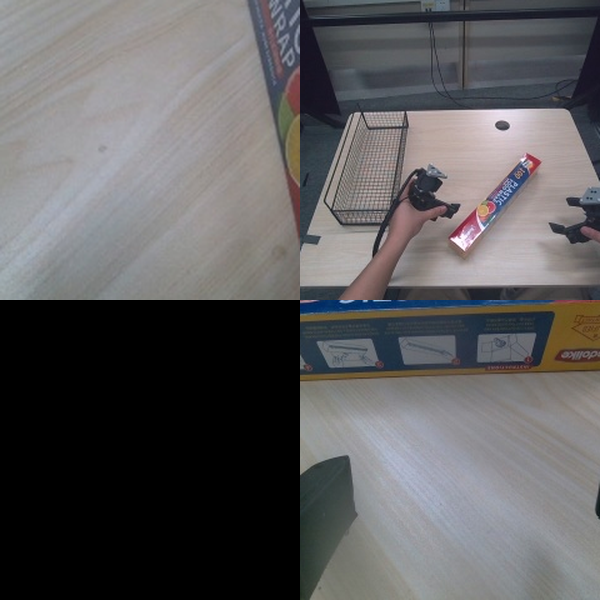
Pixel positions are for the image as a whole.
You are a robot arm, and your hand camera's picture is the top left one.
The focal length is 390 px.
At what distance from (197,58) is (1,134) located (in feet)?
0.332

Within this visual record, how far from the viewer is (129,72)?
0.613 ft

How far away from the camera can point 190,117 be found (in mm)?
182

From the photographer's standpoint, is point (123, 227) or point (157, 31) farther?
point (157, 31)

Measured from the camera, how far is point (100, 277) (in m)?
0.146

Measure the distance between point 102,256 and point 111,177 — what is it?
0.108ft

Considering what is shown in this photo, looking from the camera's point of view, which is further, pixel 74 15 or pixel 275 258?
pixel 74 15

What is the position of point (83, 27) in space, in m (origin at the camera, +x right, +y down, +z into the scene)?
(-0.034, -0.061, 0.194)

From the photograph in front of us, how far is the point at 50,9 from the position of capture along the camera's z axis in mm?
196

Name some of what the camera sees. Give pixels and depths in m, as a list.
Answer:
- pale wood-grain worktop [54,111]: 0.173 m

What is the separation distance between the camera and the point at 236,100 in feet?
0.620

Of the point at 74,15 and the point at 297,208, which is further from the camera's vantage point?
the point at 74,15

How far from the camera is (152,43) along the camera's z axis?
0.643 feet

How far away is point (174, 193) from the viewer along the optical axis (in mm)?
165

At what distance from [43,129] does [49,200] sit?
33mm

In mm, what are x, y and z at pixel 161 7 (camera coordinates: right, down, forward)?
(5, -74, 206)

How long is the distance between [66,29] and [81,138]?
0.060 meters

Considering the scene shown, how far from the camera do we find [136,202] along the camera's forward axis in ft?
0.528
